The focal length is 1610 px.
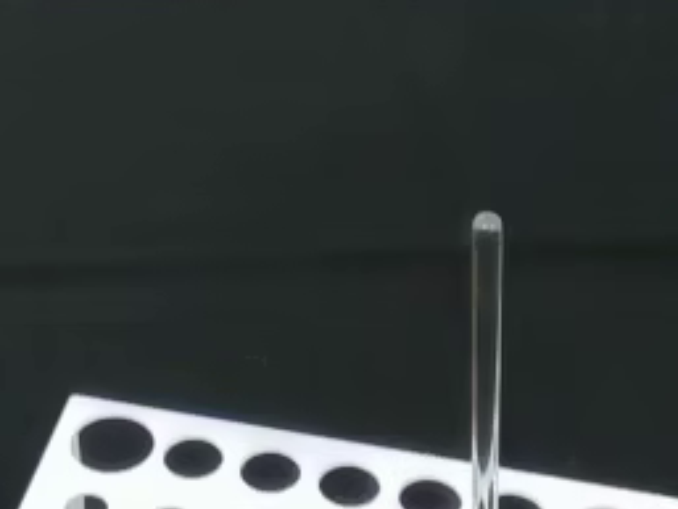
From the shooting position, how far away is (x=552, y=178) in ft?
2.875

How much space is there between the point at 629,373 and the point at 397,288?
0.117m

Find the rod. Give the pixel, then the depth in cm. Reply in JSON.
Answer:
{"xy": [478, 462], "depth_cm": 49.9}

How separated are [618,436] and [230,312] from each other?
189 millimetres

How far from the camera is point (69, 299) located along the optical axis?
0.783m

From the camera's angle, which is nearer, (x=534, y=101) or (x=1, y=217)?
(x=1, y=217)

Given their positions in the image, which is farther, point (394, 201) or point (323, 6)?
point (323, 6)

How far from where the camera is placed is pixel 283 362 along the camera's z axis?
754 millimetres

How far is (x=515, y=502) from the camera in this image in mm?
590

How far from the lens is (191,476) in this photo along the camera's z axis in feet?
1.965

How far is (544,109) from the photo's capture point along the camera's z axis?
92.8cm

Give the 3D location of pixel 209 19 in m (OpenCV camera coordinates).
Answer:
(-0.080, -0.146, 0.996)

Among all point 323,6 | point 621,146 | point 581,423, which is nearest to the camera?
point 581,423

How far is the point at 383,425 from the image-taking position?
72.5 cm

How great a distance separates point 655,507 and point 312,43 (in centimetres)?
47.3

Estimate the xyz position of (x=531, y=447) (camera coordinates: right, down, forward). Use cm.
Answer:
(8.3, 8.4, 71.9)

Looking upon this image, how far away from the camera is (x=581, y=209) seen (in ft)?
2.803

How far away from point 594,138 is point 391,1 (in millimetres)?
182
